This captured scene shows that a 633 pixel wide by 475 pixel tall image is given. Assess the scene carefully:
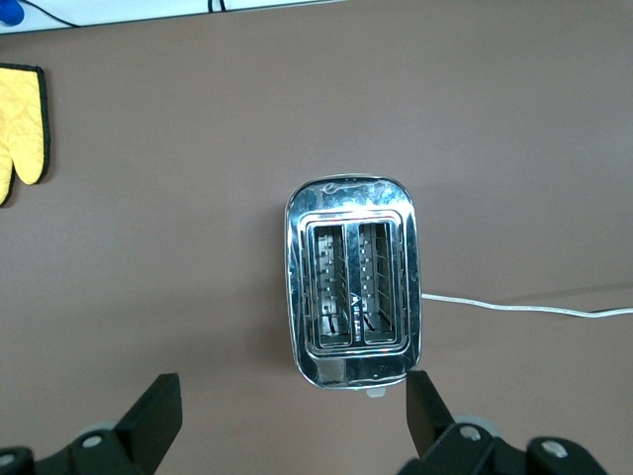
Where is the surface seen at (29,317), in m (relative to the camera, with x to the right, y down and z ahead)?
(-0.464, 0.125, 0.607)

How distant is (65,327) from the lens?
0.609m

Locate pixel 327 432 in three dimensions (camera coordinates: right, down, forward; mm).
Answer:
(15, 317, 623)

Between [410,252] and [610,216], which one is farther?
[610,216]

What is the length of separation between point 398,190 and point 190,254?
355 millimetres

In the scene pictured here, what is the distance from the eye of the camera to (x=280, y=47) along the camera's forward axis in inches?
23.97

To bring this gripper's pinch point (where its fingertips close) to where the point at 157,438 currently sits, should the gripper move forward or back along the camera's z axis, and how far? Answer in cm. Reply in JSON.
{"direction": "back", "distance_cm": 3.5}

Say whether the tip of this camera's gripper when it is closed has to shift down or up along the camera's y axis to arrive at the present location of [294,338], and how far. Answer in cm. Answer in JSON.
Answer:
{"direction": "down", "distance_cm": 5.4}

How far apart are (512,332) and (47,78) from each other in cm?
85.4

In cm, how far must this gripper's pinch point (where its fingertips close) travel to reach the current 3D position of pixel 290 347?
47.2

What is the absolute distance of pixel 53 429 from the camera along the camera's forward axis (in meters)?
0.612

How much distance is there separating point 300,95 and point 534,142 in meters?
0.388

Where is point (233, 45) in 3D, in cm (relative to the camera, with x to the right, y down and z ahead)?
(-13.6, -31.0, 60.7)

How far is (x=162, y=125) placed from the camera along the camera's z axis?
1.994ft

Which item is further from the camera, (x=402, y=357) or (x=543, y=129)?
(x=543, y=129)

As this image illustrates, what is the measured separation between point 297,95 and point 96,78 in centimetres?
32.1

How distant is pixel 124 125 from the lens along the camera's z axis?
60.7 cm

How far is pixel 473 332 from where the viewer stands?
624 mm

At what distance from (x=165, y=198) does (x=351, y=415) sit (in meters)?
0.462

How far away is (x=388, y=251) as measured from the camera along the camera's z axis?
455 millimetres

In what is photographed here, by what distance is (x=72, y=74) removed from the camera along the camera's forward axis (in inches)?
23.75

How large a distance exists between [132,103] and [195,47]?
0.134m

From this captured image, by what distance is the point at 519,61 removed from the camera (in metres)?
0.616

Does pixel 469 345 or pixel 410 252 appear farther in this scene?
pixel 469 345

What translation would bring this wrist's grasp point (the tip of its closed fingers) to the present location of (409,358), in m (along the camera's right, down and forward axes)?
(0.116, 0.078, 0.277)
